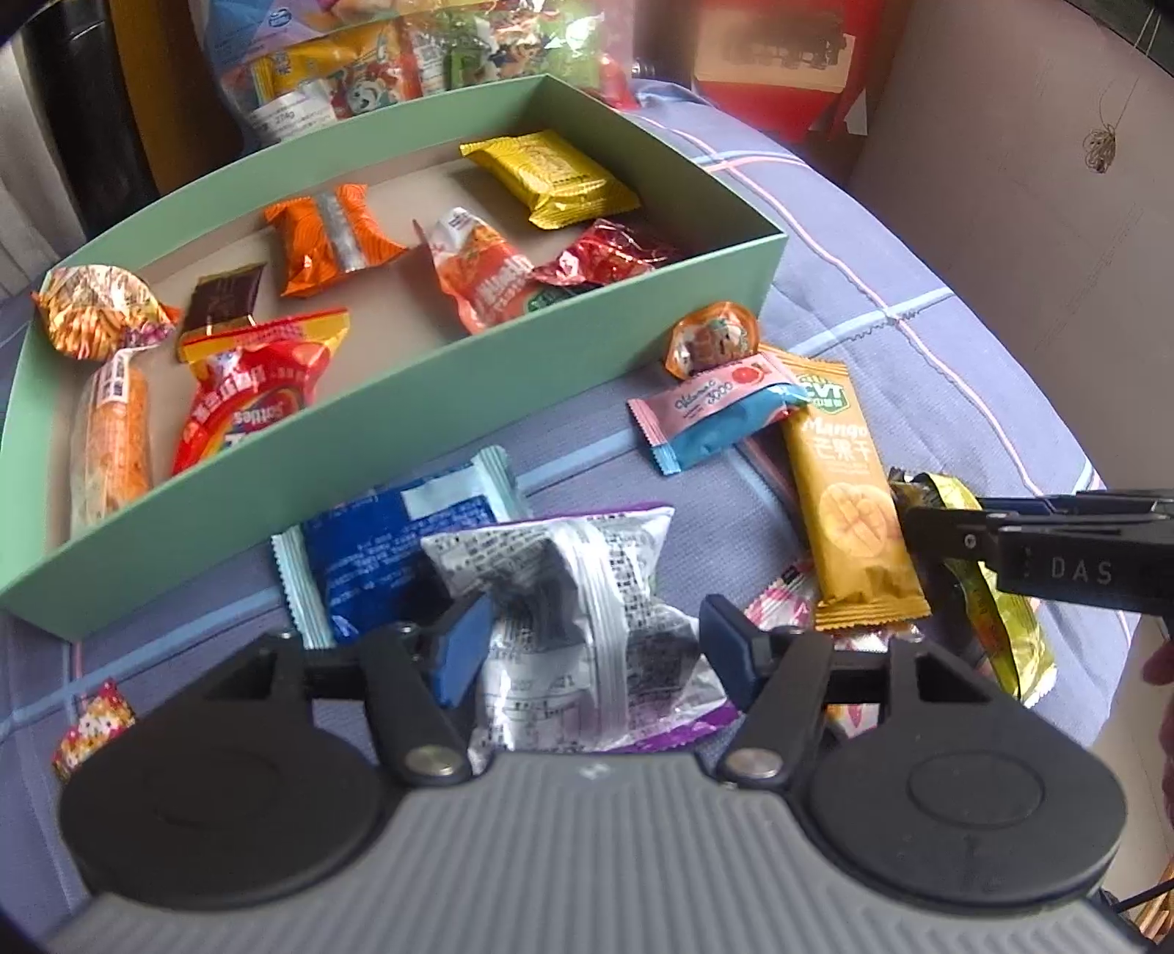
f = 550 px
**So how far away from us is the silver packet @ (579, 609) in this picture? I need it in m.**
Around 0.14 m.

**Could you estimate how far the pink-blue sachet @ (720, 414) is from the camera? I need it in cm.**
Around 22 cm.

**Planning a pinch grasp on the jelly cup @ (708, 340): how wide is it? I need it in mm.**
Around 26 mm.

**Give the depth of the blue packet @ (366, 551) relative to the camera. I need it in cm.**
Around 18 cm.

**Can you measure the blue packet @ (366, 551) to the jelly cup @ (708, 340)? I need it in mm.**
Around 164 mm.

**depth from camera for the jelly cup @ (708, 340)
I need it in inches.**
Around 9 in.

